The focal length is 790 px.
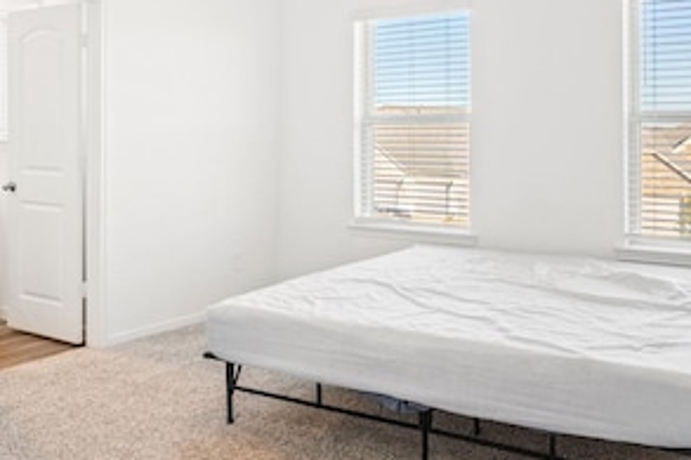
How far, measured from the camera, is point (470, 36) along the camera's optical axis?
4.73 meters

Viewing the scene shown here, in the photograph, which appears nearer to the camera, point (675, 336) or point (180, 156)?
point (675, 336)

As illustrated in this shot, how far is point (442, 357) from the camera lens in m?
2.73

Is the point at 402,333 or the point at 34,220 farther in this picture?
the point at 34,220

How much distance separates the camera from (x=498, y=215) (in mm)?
4747

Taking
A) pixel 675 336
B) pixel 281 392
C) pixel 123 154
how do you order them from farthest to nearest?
1. pixel 123 154
2. pixel 281 392
3. pixel 675 336

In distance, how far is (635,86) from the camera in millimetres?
4276

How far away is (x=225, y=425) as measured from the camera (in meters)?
3.35

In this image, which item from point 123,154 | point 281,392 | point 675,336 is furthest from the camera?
point 123,154

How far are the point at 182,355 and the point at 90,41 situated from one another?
6.05ft

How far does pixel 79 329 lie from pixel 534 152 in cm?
283

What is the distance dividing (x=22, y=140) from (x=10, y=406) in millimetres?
1898

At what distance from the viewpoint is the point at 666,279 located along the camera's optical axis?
11.9 feet

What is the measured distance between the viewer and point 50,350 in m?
4.57

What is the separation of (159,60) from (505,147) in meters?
2.16

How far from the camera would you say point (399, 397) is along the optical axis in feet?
9.24

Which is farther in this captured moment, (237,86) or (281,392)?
(237,86)

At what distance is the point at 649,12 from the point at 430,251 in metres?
1.77

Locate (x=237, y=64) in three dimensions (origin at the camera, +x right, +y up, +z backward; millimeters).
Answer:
(-732, 1118, -5263)

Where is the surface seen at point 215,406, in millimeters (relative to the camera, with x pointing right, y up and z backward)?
(-572, -768, -3583)

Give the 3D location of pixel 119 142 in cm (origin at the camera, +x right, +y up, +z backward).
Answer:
(-132, 51, -458)

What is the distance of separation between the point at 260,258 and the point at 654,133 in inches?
107

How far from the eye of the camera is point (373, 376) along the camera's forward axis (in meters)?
2.87
